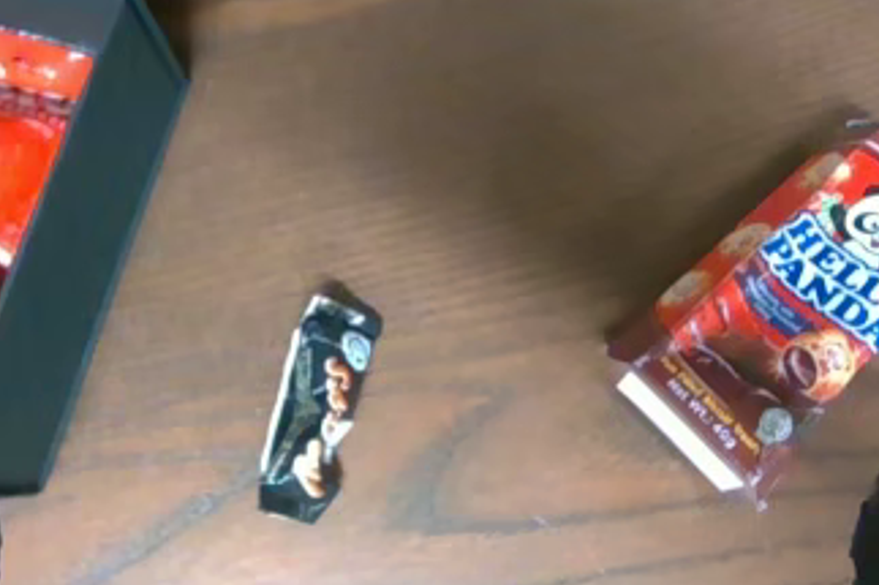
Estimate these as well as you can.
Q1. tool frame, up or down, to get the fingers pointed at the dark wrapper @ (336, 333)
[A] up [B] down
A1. [B] down

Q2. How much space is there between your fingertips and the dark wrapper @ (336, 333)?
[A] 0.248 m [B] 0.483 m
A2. [A] 0.248 m

